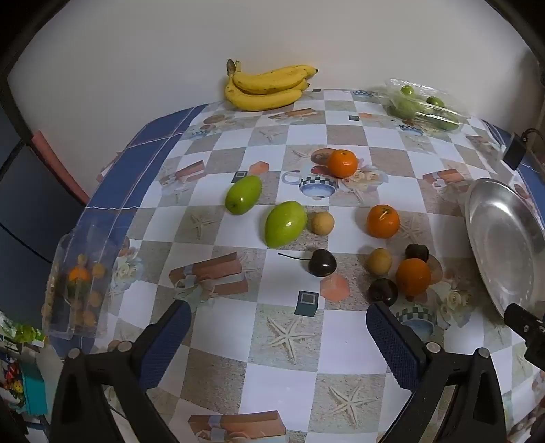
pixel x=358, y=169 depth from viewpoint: 0.272m
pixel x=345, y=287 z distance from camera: 0.190m
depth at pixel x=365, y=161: 0.278m
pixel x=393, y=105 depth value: 0.330m
